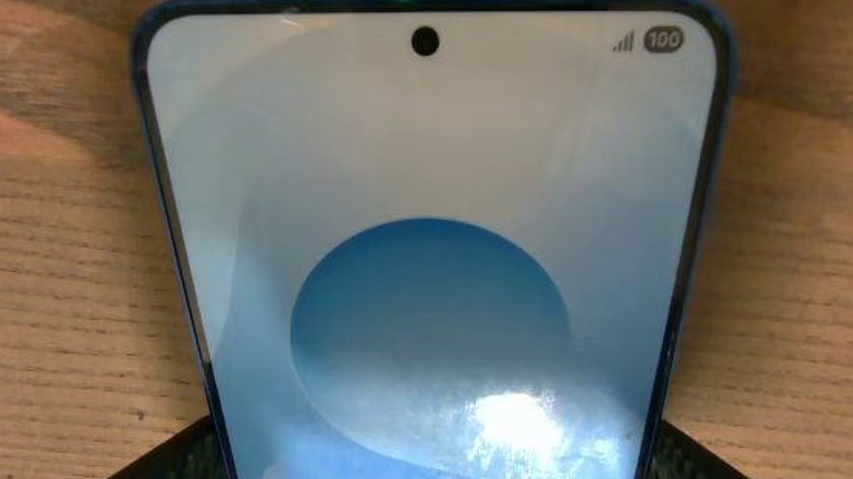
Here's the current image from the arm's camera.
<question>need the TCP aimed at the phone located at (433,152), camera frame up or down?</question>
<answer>up</answer>
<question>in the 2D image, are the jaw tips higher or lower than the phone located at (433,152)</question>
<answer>lower</answer>
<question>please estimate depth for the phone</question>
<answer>6.8 centimeters</answer>
